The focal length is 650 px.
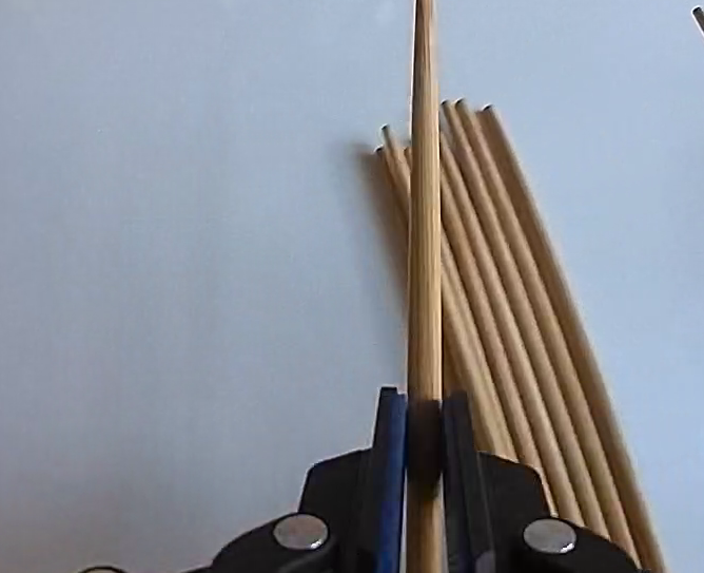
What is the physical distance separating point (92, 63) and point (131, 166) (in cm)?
6.6

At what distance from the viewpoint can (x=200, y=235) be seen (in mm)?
236

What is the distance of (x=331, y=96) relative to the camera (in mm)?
260

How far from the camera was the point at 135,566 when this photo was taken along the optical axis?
0.192 meters

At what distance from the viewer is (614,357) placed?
21.5 centimetres

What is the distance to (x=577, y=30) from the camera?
0.898 feet

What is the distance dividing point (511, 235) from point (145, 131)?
15.4cm

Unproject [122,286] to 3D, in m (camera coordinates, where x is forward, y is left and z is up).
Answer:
(0.229, 0.085, -0.001)

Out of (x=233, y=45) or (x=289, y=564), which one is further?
(x=233, y=45)

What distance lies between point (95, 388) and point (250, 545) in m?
0.158

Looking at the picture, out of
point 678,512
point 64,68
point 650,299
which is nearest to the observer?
point 678,512

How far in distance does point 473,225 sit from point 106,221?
0.141m

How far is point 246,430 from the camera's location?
8.22 inches

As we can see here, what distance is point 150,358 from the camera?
8.61 inches

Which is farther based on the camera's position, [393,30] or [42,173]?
[393,30]

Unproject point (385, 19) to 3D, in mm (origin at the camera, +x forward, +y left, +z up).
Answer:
(276, -13, 121)

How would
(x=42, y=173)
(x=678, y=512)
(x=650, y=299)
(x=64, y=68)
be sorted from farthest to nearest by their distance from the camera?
(x=64, y=68) > (x=42, y=173) > (x=650, y=299) > (x=678, y=512)

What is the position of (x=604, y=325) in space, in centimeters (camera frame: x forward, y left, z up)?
(21.9, -9.0, -1.5)

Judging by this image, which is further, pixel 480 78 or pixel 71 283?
pixel 480 78

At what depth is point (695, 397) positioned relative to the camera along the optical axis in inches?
8.17

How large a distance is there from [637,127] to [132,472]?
0.791ft

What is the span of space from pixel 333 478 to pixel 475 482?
0.072ft

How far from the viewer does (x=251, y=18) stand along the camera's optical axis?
278 mm
